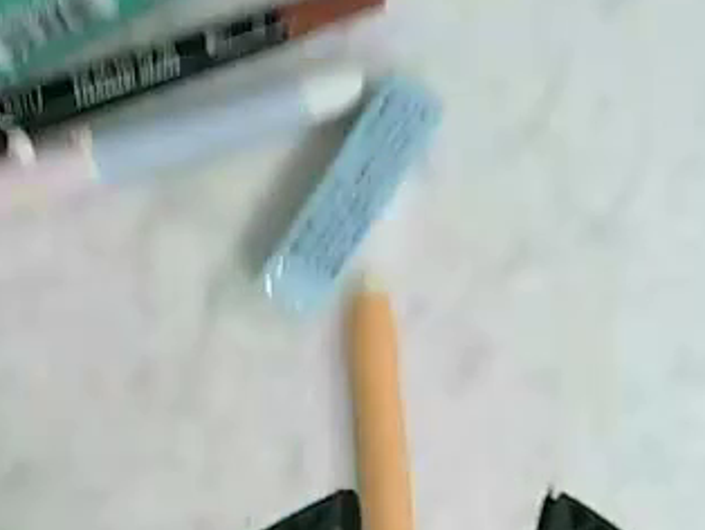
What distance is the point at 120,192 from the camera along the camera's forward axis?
0.791 feet

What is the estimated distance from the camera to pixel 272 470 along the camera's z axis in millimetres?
241

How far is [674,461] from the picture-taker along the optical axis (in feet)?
0.808

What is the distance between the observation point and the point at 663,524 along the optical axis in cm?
24.6

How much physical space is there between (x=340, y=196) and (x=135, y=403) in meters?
0.068

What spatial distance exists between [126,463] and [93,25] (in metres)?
0.098

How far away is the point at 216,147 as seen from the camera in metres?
0.241

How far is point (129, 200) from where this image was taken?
24.1 cm

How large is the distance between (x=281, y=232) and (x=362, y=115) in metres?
0.033

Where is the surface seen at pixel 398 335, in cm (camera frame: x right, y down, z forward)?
(1.1, 1.7, 24.4)

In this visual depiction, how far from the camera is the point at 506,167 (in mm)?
248

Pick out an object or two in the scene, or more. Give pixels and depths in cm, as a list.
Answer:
- brown marker [72, 95]: 23.0 cm
- orange pen [380, 434]: 23.8 cm
- pale pen [50, 162]: 23.6 cm
- blue eraser [344, 196]: 23.0 cm

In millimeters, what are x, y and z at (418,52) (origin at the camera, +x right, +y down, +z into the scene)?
(16, -51, 248)

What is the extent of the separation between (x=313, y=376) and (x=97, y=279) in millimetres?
54

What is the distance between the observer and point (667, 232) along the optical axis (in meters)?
0.249
